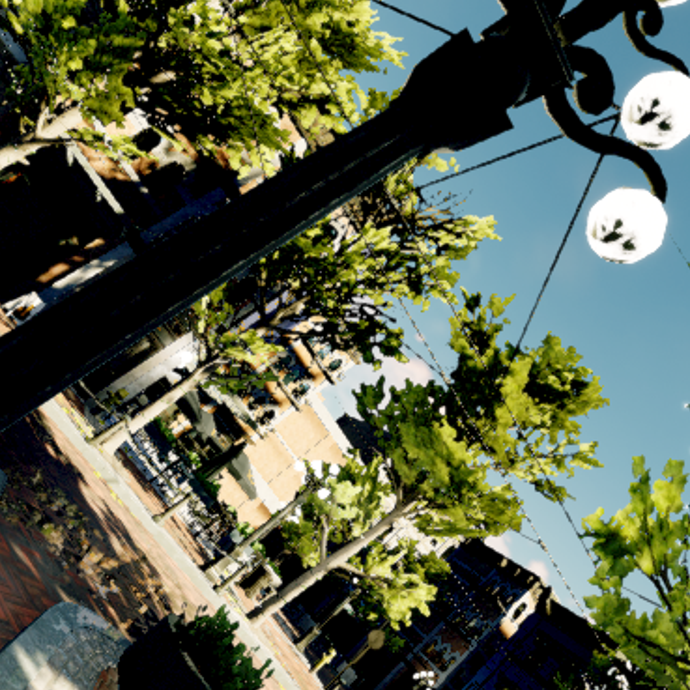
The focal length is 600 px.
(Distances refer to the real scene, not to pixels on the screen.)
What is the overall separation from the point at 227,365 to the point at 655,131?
3258 centimetres

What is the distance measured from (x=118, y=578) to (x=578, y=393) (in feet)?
36.9

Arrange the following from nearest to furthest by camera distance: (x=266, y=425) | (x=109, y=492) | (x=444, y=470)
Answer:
(x=109, y=492)
(x=444, y=470)
(x=266, y=425)

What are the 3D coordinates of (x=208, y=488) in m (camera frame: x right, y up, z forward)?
(-3.67, -3.99, 16.65)

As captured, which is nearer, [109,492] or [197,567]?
[109,492]

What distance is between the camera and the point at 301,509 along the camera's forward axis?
3095cm

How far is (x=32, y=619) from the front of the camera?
4.46 m

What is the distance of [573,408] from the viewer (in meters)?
14.1

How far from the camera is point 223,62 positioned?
10042 millimetres

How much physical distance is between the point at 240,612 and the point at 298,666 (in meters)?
4.51

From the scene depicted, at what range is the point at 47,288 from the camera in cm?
1501

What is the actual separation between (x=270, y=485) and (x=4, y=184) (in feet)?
84.9

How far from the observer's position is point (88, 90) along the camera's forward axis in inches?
438

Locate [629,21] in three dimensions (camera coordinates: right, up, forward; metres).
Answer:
(0.92, 1.03, 1.88)

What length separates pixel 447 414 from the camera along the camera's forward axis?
14.7m

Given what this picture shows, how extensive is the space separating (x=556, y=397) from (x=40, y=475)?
1129 cm

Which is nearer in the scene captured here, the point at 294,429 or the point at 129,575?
the point at 129,575

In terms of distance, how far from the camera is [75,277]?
15.2 m

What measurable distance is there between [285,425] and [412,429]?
2448 cm

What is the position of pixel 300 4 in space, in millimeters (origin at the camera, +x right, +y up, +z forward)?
(-826, 6656, 11996)

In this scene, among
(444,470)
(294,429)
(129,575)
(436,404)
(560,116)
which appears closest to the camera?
(560,116)

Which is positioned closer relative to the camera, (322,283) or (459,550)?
(322,283)

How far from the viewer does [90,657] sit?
4.46 m
